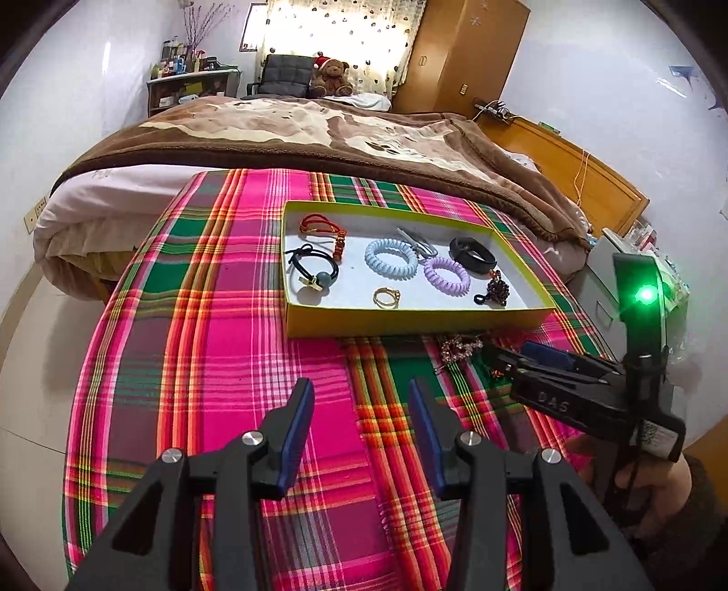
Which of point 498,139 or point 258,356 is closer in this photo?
point 258,356

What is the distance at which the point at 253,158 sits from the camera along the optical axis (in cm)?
46.6

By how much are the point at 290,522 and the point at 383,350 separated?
136 millimetres

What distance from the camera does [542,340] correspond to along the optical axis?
0.871 ft

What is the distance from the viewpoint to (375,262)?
10.33 inches

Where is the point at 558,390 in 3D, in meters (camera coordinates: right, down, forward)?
(0.111, 0.043, 0.123)

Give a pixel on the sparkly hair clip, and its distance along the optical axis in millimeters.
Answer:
[460, 348], 219 millimeters

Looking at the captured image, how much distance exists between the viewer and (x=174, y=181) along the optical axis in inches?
15.59

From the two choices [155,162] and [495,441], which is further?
[155,162]

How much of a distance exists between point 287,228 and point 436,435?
25.4 cm

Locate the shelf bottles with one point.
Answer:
(182, 62)

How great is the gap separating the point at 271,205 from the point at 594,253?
1.075 metres

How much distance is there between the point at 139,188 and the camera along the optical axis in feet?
1.205

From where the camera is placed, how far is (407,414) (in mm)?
176

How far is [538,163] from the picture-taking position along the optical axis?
124.6 centimetres

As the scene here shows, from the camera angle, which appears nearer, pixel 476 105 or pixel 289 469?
pixel 289 469

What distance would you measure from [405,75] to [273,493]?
9.357 ft

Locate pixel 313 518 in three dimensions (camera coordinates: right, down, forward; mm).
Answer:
(-25, 110, 119)

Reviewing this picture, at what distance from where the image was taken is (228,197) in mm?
305
